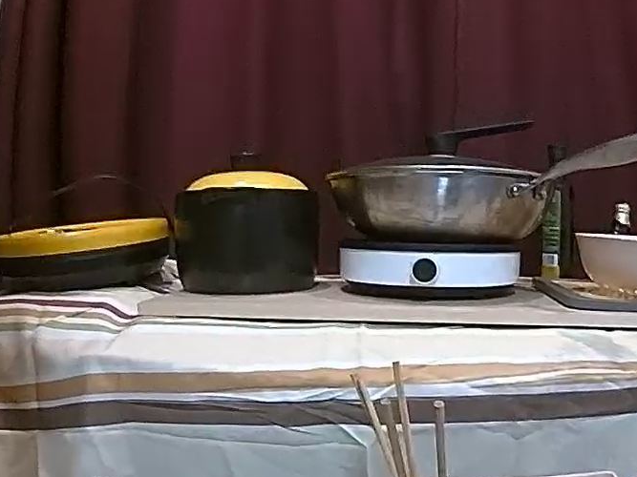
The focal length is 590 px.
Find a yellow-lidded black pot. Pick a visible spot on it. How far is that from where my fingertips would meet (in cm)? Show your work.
Where the fingertips would meet: pixel (375, 474), depth: about 13.1 cm
Yellow-lidded black pot: pixel (245, 227), depth: about 77.8 cm
Forward = object depth - fingertip depth = 77.8 - 13.1 = 64.7 cm
Right of the fingertips: about -17.7 cm
Down from the fingertips: about -16.2 cm
Total distance = sqrt(forward^2 + right^2 + down^2) = sqrt(64.7^2 + (-17.7)^2 + (-16.2)^2) = 69.0 cm
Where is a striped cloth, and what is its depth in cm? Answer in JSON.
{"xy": [54, 390], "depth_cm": 66.1}
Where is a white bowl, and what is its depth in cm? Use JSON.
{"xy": [623, 261], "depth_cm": 68.9}
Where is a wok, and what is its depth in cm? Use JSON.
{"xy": [442, 197], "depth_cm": 69.6}
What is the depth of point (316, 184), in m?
1.127
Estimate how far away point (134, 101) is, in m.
1.100
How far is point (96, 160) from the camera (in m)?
1.098
